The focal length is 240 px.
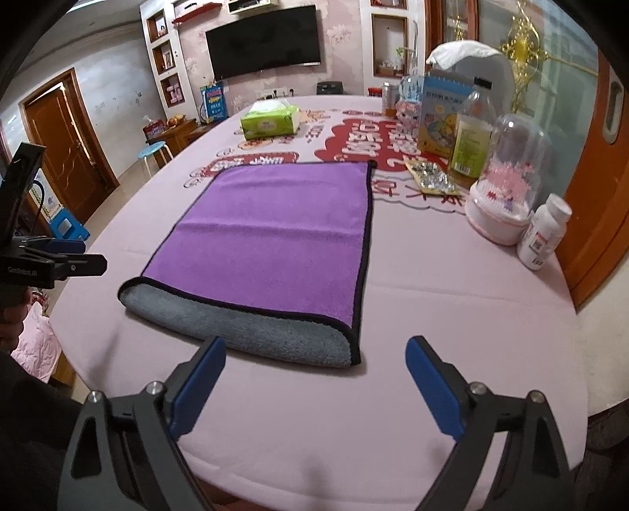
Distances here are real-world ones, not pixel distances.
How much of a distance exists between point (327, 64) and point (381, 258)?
88.77 inches

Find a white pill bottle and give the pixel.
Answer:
(543,232)

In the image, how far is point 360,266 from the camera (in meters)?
0.26

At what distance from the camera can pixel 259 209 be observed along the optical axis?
33.5 cm

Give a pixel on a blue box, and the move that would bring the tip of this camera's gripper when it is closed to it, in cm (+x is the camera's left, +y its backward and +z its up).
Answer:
(444,114), offset (-25.5, -22.4, 34.7)

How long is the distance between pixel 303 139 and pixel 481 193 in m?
0.41

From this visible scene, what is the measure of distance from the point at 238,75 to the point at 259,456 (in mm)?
2720

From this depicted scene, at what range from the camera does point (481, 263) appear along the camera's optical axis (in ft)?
0.82

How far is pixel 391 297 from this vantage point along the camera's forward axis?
236mm

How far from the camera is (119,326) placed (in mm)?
232

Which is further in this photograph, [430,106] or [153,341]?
[430,106]

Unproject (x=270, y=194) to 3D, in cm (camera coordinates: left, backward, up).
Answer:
(7.0, -35.5, 11.8)

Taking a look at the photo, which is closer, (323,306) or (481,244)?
(323,306)

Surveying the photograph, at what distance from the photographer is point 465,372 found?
17.8 cm

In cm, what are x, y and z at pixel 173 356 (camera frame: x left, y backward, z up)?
(15.0, -20.9, -9.0)

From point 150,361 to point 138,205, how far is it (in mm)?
387

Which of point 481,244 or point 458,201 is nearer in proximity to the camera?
point 481,244

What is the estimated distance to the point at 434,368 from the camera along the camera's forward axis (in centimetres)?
7.9

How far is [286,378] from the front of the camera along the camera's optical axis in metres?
0.19

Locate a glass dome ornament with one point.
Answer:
(507,185)
